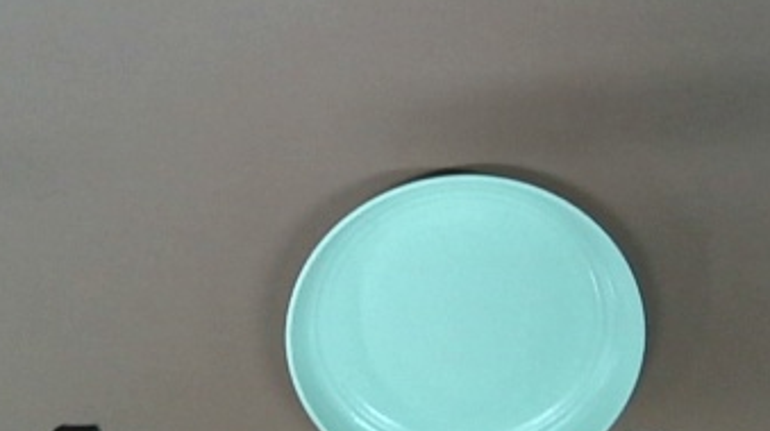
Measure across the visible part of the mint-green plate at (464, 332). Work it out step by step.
Physical size ≈ 20.0 cm
Opposite edges: (287, 334), (643, 334)
Size in pixels = 643 − 287 = 356 px
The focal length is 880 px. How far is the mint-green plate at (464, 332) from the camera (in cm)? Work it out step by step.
Depth = focal length × physical size / size in pixels = 880 × 20.0 / 356 = 49.4 cm
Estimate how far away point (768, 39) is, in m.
0.468
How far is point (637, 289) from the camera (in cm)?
48.2
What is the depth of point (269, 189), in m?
0.494
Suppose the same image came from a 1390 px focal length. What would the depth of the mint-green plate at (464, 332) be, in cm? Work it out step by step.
Depth = focal length × physical size / size in pixels = 1390 × 20.0 / 356 = 78.1 cm
